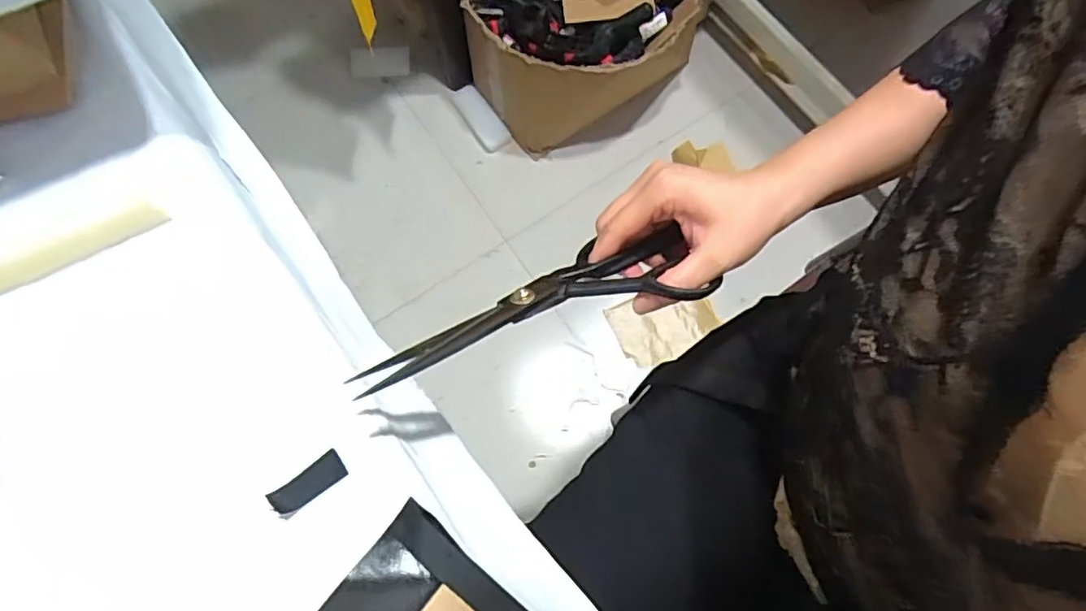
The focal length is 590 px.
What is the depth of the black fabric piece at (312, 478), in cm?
36.6
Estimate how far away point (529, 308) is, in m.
0.364
